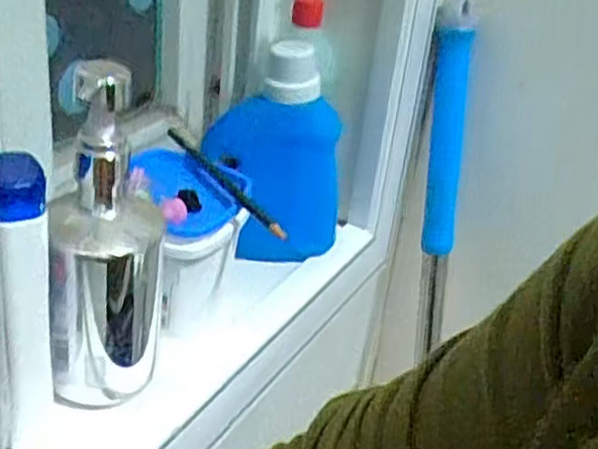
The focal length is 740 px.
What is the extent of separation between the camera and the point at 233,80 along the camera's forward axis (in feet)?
2.10

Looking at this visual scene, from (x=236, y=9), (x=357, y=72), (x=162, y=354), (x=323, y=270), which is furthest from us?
(x=357, y=72)

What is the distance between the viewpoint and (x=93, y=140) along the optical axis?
0.39 m

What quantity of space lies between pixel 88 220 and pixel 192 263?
0.10m

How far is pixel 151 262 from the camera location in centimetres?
42.9

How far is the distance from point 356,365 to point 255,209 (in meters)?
0.42

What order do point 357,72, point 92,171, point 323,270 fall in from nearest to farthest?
point 92,171
point 323,270
point 357,72

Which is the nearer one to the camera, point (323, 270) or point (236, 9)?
point (236, 9)

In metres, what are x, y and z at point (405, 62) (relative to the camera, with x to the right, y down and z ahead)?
(0.105, -0.160, 0.733)

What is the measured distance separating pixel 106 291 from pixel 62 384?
0.07m

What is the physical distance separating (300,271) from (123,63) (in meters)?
0.23

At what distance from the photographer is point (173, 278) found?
1.577ft

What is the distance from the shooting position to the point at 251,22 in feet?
1.93

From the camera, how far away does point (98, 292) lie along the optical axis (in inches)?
16.54

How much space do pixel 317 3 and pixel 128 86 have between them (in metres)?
0.20

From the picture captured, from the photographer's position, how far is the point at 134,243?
1.356ft

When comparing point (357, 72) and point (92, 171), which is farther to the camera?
point (357, 72)

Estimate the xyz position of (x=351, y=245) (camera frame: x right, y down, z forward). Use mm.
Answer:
(47, 19, 672)

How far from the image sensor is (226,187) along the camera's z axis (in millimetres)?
514

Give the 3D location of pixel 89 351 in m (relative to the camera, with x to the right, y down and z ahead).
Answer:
(-0.126, 0.076, 0.441)

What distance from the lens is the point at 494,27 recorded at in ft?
2.15

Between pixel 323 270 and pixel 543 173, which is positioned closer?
pixel 323 270

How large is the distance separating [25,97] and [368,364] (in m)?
0.55
